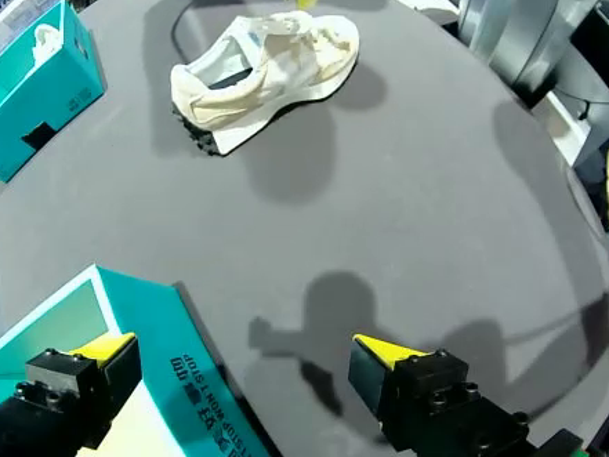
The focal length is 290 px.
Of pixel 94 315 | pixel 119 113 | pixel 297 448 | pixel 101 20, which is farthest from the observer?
pixel 101 20

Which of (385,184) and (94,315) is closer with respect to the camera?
(94,315)

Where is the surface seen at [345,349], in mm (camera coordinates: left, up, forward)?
(-46, -124, 282)

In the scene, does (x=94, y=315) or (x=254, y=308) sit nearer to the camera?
(x=94, y=315)

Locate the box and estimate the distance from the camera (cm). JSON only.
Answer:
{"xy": [220, 435], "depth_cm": 18.9}

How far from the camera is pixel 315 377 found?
0.274 m

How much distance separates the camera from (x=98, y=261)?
12.28 inches

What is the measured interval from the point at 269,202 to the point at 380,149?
0.152 metres

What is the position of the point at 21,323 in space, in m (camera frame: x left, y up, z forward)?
(0.240, -0.083, 0.152)

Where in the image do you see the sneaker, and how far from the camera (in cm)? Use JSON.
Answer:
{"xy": [268, 62], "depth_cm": 27.9}

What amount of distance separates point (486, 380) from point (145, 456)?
419 millimetres

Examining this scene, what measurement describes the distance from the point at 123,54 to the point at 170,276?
48.3 centimetres

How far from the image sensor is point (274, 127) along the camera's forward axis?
359mm

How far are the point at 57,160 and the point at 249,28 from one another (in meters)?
0.393

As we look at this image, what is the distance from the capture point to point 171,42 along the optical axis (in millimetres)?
431

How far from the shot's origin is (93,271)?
0.167 meters

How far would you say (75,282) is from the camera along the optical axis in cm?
16.5

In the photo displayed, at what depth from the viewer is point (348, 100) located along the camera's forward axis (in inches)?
14.58

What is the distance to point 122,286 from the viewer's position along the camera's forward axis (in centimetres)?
19.2
